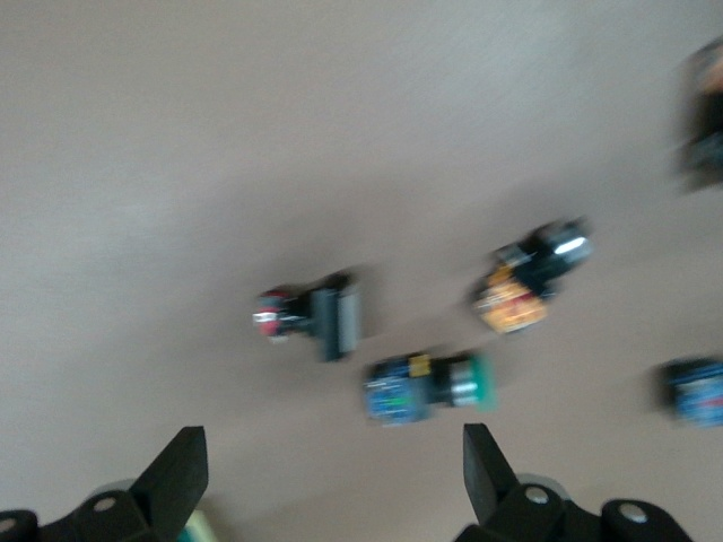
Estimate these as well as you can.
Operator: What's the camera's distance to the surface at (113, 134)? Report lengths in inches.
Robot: 10.7 inches
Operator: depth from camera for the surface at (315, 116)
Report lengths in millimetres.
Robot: 261 millimetres
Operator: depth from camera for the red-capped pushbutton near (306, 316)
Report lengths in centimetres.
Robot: 27.6 centimetres
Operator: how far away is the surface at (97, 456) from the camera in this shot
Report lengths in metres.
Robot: 0.343 metres
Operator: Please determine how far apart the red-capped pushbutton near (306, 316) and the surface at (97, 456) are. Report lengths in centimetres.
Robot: 22.1 centimetres
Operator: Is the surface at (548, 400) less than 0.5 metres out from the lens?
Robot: yes
